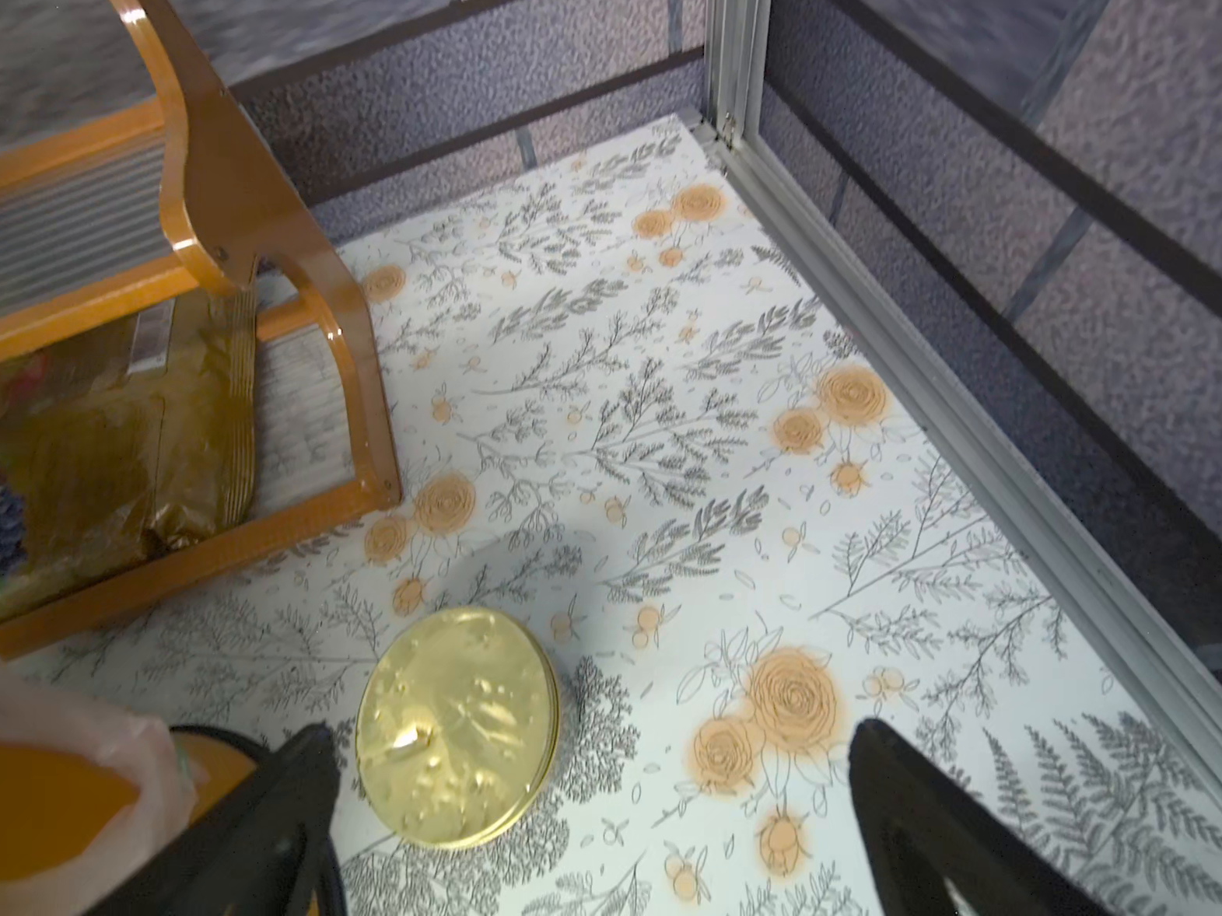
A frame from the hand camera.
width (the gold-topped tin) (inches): 3
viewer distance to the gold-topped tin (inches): 8
